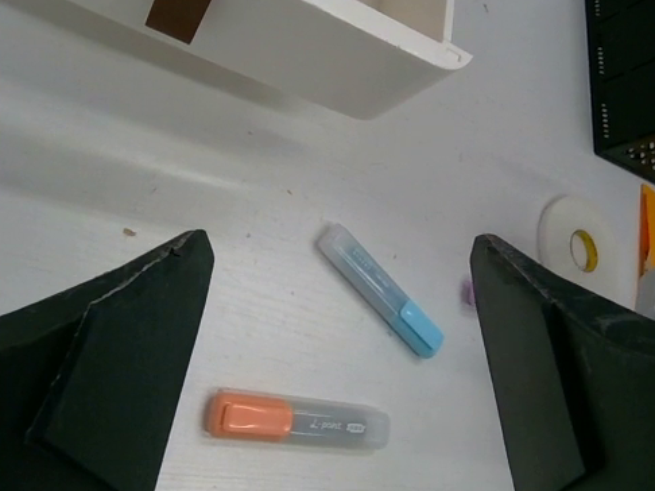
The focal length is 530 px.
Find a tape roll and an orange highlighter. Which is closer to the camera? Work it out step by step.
Tape roll: at (576, 239), depth ≈ 51.4 cm
Orange highlighter: at (247, 416), depth ≈ 29.1 cm
Compare the depths: 29.1 < 51.4
Closer to the camera: orange highlighter
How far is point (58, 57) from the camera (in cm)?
30.2
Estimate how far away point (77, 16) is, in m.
0.314
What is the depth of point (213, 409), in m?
0.292
